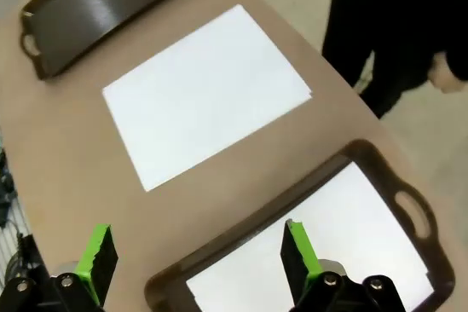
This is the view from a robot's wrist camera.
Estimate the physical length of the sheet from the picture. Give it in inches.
11.8

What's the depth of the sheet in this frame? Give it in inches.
19.5

